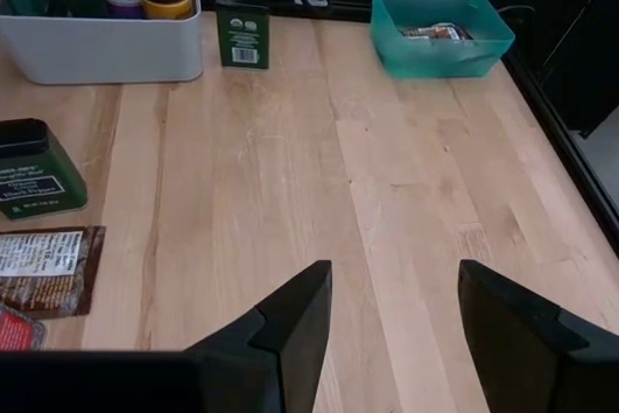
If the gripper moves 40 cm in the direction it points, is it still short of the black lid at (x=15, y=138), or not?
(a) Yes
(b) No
b
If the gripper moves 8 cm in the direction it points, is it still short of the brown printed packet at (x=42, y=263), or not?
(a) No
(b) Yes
b
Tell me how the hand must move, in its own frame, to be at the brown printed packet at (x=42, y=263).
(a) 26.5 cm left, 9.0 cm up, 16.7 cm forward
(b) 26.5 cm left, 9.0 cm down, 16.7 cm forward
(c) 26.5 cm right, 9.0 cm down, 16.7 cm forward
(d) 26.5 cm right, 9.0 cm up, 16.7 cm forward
b
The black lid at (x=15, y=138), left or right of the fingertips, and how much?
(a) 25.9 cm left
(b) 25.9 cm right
a
